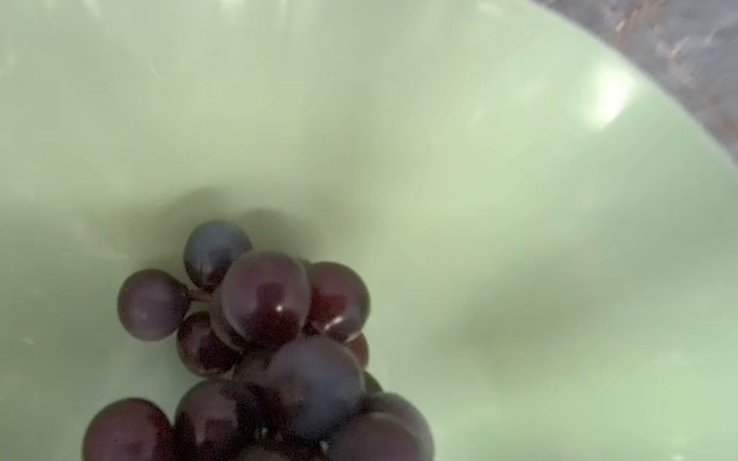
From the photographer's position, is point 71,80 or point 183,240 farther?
point 183,240

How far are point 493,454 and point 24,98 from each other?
13.9cm

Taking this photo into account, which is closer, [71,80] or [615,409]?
[71,80]

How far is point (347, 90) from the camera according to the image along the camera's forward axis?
116 mm

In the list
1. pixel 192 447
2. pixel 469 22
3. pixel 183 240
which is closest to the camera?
pixel 192 447

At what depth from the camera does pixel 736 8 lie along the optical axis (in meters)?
0.204

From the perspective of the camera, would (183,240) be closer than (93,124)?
No

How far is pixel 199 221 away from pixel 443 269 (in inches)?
2.45

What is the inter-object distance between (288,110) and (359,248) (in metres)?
0.040

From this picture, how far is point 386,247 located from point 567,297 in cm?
4.1

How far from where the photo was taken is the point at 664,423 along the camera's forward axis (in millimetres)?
126

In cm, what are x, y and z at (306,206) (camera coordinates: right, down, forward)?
(-1.7, -0.6, 13.5)

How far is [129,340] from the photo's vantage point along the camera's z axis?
13.2 centimetres

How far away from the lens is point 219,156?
120 mm

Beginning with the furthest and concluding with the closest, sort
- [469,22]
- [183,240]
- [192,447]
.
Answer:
[183,240], [469,22], [192,447]

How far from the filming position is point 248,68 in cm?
11.0

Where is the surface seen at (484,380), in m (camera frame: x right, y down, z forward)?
(0.029, 0.037, 0.145)

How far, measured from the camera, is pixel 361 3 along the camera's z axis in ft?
0.348

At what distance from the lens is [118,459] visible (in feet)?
0.275

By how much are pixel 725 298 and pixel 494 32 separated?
0.062 m

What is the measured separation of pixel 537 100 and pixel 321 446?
0.244 ft

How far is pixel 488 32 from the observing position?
10.9 cm

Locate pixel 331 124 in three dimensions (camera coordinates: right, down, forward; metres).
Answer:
(-0.010, -0.022, 0.121)
